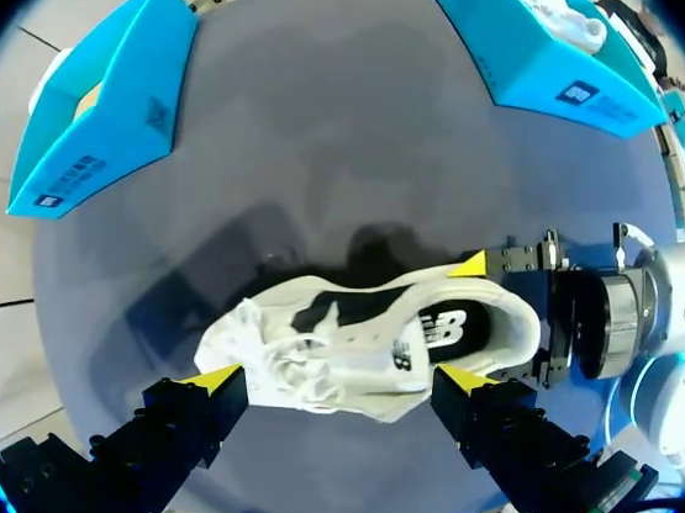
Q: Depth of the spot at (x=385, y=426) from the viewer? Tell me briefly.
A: 25 cm.
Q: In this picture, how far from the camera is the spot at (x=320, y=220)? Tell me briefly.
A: 25 cm, roughly.
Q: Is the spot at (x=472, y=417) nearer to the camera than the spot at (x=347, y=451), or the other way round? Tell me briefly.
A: Looks like the spot at (x=472, y=417).
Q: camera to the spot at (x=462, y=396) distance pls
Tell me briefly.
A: Roughly 8 cm from the viewpoint.
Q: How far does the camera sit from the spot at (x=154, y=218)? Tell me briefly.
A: It's about 26 cm away.
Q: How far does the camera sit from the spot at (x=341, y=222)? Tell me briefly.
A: 25 cm.
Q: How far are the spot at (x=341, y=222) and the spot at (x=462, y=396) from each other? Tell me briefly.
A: About 20 cm.
